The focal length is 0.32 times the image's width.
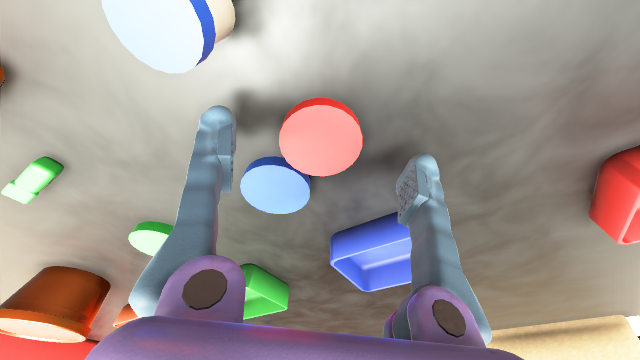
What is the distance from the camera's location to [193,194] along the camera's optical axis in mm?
75

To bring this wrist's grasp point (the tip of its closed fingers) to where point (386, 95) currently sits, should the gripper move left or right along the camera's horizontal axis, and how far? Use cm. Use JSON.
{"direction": "right", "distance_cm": 3.6}

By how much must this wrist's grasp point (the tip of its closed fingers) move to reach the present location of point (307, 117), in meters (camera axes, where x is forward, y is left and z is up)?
(-0.007, 0.010, 0.018)

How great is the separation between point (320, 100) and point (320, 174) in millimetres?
50

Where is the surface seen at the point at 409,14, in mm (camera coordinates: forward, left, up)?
(103, -41, 76)

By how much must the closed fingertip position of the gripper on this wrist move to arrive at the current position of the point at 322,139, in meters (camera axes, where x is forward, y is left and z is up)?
(0.003, 0.001, 0.007)

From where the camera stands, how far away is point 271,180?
16.1cm

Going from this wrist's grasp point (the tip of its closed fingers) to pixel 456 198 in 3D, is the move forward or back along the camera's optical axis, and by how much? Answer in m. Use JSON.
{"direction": "forward", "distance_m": 0.051}

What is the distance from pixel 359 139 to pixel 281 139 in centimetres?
4.8

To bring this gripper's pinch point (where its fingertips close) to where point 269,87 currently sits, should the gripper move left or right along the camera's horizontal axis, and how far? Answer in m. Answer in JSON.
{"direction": "left", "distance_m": 0.031}

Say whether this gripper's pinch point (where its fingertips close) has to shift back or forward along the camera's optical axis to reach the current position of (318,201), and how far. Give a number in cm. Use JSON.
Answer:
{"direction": "forward", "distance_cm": 5.5}

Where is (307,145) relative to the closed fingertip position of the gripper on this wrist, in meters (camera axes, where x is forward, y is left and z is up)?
(0.006, 0.010, 0.004)

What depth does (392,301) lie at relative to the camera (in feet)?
1.108

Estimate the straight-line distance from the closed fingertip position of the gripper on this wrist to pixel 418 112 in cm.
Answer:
6.2

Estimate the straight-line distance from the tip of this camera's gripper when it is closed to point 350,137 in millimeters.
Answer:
18

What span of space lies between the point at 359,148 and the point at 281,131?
4.9 centimetres

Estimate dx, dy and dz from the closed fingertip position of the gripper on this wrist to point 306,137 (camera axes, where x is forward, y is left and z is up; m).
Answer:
(0.002, 0.011, 0.009)

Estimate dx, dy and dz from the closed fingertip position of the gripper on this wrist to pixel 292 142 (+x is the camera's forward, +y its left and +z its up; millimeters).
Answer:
(4, 20, 6)

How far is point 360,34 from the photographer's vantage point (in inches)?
4.29

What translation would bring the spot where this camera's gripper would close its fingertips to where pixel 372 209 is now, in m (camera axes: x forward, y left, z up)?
(0.061, -0.043, -0.043)
